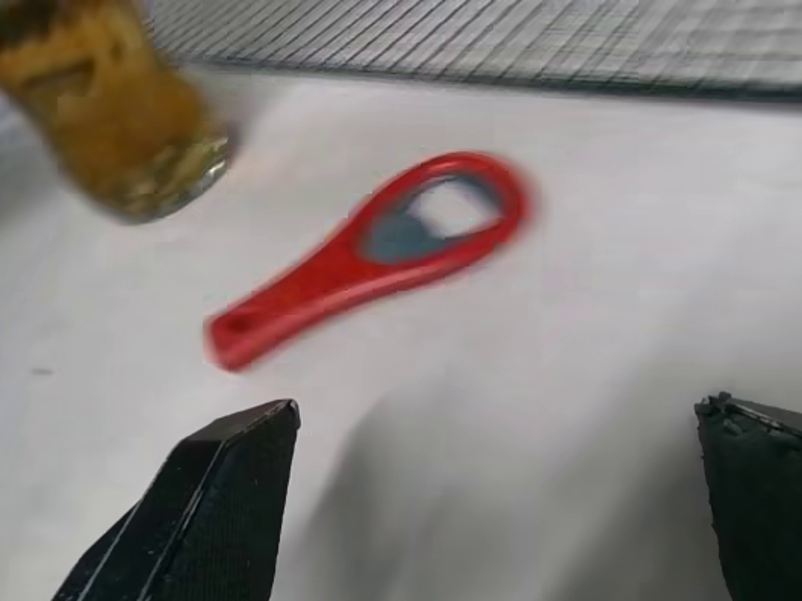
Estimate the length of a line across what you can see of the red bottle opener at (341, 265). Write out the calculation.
Actual size ≈ 9.2 cm
Edge pixels: (208, 332), (518, 177)
Size in the image = √((518 - 208)² + (332 - 177)²) = 347 px
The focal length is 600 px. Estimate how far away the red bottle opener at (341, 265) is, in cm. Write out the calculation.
Distance = focal length · actual size / size in the image = 600 · 9.2 / 347 = 15.9 cm
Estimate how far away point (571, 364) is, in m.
0.122
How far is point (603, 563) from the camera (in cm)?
9.8
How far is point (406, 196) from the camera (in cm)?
17.2
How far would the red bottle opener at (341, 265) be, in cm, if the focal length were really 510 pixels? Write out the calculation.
Distance = focal length · actual size / size in the image = 510 · 9.2 / 347 = 13.5 cm
